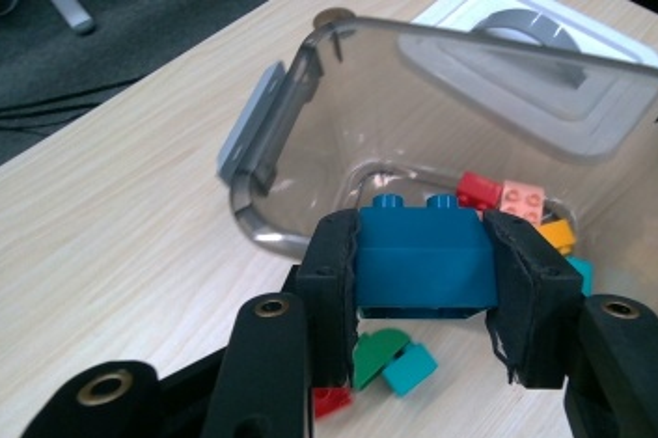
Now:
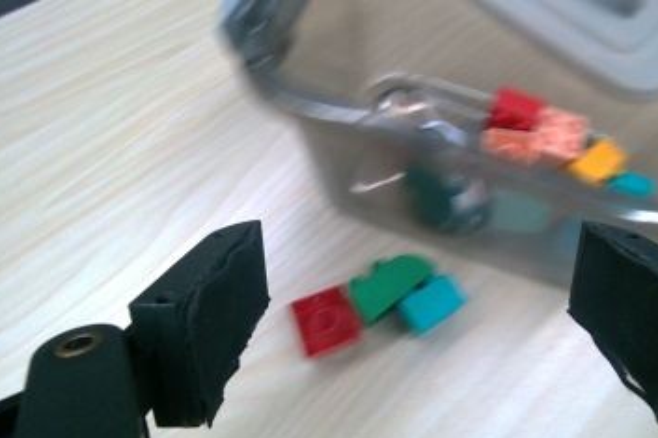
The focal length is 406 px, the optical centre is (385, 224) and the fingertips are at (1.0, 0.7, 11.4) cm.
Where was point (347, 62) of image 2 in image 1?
[326, 154]
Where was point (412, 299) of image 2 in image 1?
[393, 366]
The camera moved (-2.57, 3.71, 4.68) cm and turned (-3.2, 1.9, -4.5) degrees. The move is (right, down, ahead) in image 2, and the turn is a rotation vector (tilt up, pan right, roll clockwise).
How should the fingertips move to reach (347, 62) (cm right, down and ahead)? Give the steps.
Match in image 1: (326, 154)
Lens distortion: small
With the camera's turn undone = (326, 154) rotated by (3.2, -1.9, 4.5) degrees = (318, 125)
Shift in y = 125 − 62 = 63 px
Pixels from centre = 125 − 224 = -99 px
Depth = (focal length × move down − pixels from centre × move ahead) ÷ shift = (406 × 3.71 − (-99) × 4.68) ÷ 63 = (1506.26 − (-463.32)) ÷ 63 = 1969.58 ÷ 63 = 31.3 cm
Right of the camera = (x − centre x) × depth ÷ focal length = (347 − 385) × 31.3 ÷ 406 = -2.9 cm
Down from the camera = (y − centre y) × depth ÷ focal length = (62 − 224) × 31.3 ÷ 406 = -12.5 cm
Offset = (right, down, depth) − fingertips = (-2.9, -12.5, 31.3) − (1.0, 0.7, 11.4) = (-3.9, -13.2, 19.9) cm
Would closing now pinch that exact spot? no
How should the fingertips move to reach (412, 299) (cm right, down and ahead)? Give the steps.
Match in image 1: (393, 366)
Lens distortion: small
With the camera's turn undone = (393, 366) rotated by (3.2, -1.9, 4.5) degrees = (369, 341)
Shift in x = 369 − 412 = -43 px
Pixels from centre = 369 − 385 = -16 px
Depth = (focal length × move right − pixels from centre × move ahead) ÷ shift = (406 × (-2.57) − (-16) × 4.68) ÷ (-43) = (-1043.42 − (-74.88)) ÷ (-43) = -968.54 ÷ (-43) = 22.5 cm
Right of the camera = (x − centre x) × depth ÷ focal length = (412 − 385) × 22.5 ÷ 406 = 1.5 cm
Down from the camera = (y − centre y) × depth ÷ focal length = (299 − 224) × 22.5 ÷ 406 = 4.2 cm
Offset = (right, down, depth) − fingertips = (1.5, 4.2, 22.5) − (1.0, 0.7, 11.4) = (0.5, 3.5, 11.1) cm
Would closing now pinch that exact spot? no
